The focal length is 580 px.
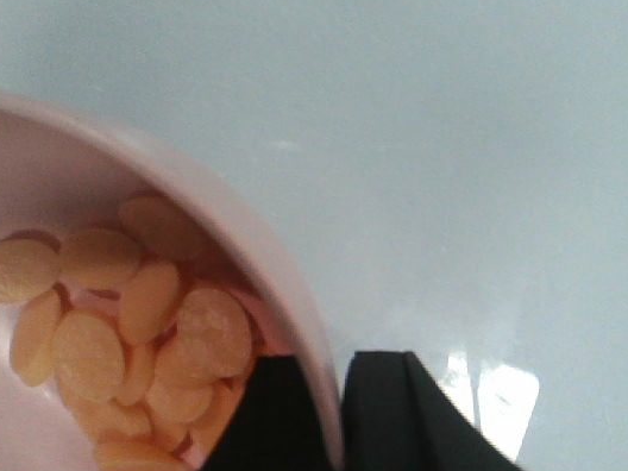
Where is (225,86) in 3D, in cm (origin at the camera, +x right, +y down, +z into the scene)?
(-3.2, -5.5, 21.6)

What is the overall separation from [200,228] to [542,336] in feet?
0.45

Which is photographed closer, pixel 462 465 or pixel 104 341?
pixel 462 465

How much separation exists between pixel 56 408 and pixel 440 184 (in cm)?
14.2

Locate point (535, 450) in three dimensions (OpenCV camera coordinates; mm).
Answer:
(83, 80, 217)

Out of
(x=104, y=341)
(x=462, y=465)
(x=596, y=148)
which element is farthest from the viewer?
(x=596, y=148)

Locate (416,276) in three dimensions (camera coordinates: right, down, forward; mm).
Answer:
(38, 15, 216)

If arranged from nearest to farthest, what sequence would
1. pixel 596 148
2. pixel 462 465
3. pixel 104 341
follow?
1. pixel 462 465
2. pixel 104 341
3. pixel 596 148

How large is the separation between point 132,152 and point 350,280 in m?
0.09

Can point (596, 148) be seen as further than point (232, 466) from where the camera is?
Yes

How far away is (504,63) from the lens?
201 millimetres

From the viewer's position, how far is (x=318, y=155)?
0.705 ft

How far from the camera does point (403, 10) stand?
0.666 ft

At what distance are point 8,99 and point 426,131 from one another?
0.15m

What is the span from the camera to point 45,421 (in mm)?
163

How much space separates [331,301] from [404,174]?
55 mm

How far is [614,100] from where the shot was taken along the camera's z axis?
197 mm

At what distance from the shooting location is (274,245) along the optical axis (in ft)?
0.69

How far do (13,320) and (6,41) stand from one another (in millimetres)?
123

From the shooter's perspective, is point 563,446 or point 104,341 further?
point 563,446

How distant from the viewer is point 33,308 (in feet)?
0.52

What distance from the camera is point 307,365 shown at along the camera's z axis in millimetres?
110

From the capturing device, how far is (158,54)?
218mm
